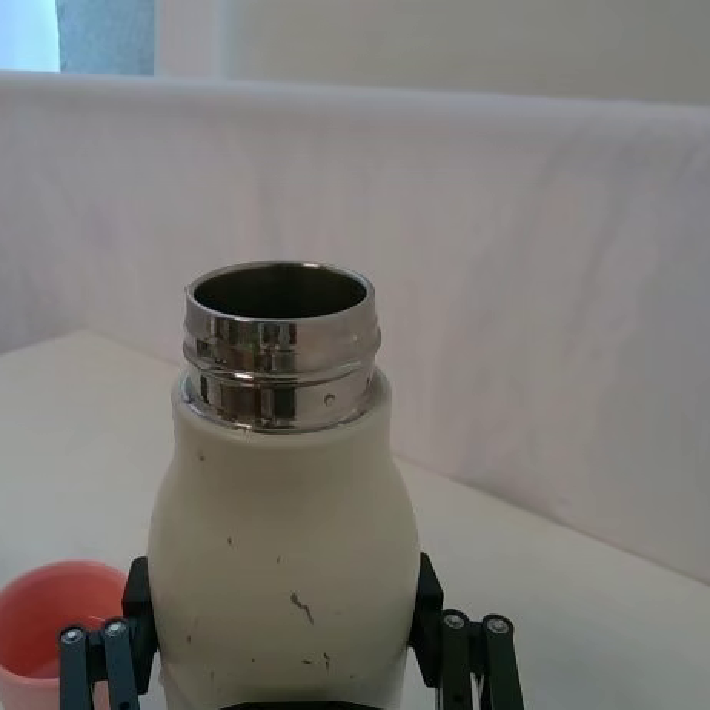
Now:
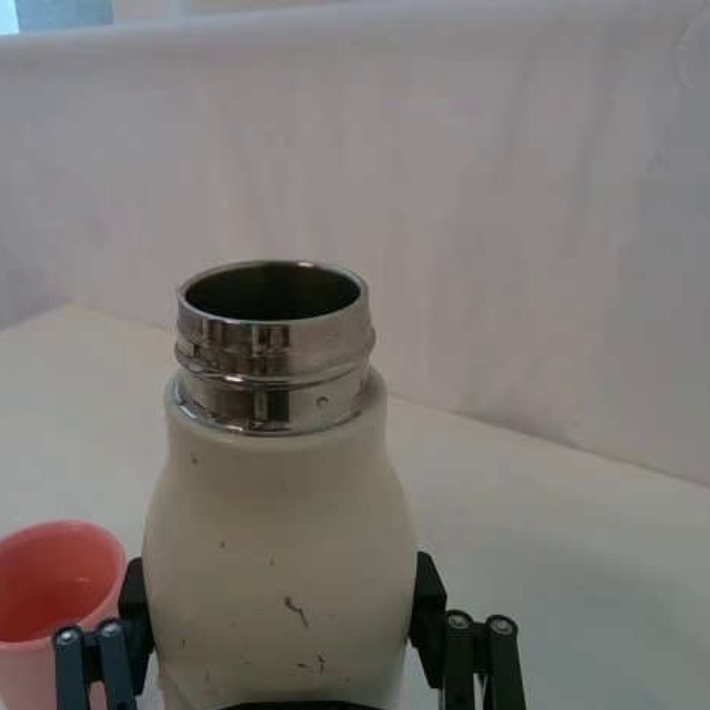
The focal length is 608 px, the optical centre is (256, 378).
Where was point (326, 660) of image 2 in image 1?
moved
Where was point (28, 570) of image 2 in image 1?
[46, 606]
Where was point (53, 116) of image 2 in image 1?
[90, 152]
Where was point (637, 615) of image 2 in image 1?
[610, 696]
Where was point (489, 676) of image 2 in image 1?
on the gripper
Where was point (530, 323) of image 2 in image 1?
[529, 402]
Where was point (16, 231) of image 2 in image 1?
[39, 254]
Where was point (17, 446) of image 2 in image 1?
[27, 471]
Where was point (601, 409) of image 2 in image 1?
[589, 490]
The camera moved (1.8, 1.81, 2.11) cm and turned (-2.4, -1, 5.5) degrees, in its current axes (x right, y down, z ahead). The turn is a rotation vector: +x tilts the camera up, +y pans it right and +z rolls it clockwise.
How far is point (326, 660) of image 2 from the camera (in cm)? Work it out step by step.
Same point in image 1: it moved, so can't triangulate
Depth ≈ 13.0 cm
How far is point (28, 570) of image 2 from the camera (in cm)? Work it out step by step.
Same point in image 1: (46, 606)
Lens distortion: small
Without the rotation = (46, 606) rotated by (2.4, 1, -5.5) degrees = (82, 594)
Shift in x = 82 − 28 = 54 px
Pixels from centre = 82 − 256 = -174 px
Depth = (focal length × move right − pixels from centre × move ahead) / shift = (608 × 1.8 − (-174) × 2.11) / 54 = (1094.4 − (-367.14)) / 54 = 1461.54 / 54 = 27.1 cm
